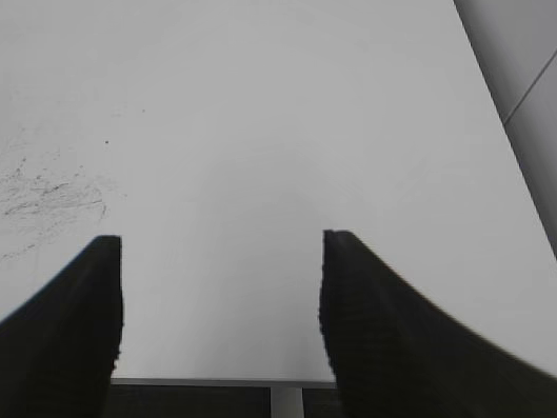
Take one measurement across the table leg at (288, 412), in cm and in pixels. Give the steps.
Real span ≈ 5.7 cm
Edge pixels: (271, 412), (303, 412)
Span in the image = 303 - 271 = 32 px
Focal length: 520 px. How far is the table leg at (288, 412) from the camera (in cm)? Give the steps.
Depth = focal length * real span / span in the image = 520 * 5.7 / 32 = 92.6 cm
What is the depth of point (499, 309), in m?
0.361
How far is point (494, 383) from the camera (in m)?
0.065
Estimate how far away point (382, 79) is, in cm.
48.2
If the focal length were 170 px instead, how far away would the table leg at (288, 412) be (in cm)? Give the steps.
Depth = focal length * real span / span in the image = 170 * 5.7 / 32 = 30.3 cm
